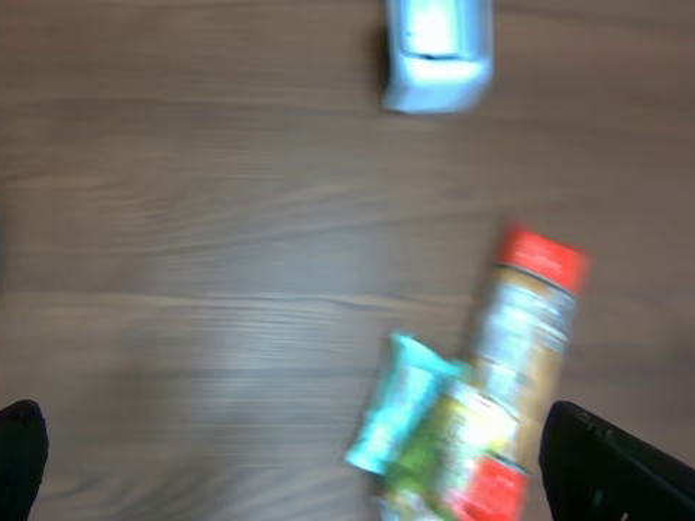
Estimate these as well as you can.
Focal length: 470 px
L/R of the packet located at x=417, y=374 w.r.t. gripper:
right
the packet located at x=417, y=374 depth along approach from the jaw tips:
275 millimeters
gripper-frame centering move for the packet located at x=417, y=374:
right 123 millimeters; down 213 millimeters
